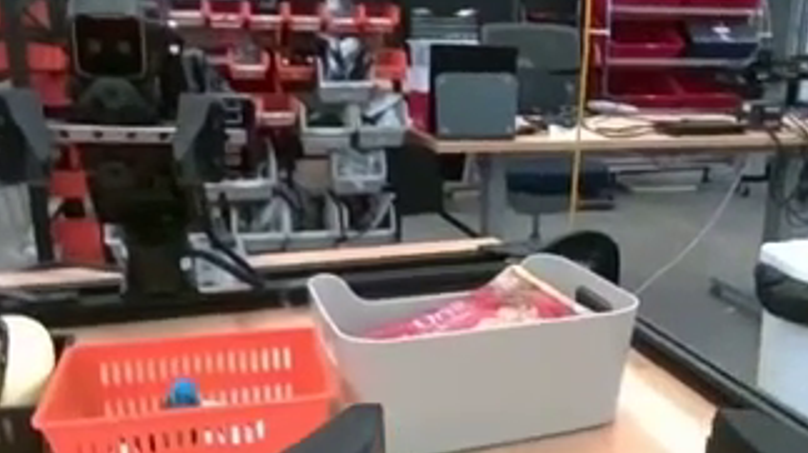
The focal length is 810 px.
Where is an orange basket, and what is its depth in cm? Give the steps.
Pixel: (141, 451)
Endpoints: (39, 428), (330, 406)
Apparent size = sqrt((330 - 39)^2 + (428 - 406)^2) = 292 px
Real size ≈ 14.2 cm
Distance = focal length * real size / apparent size = 810 * 14.2 / 292 = 39.4 cm
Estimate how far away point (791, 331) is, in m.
1.710
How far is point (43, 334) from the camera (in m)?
0.463
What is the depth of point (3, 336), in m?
0.456
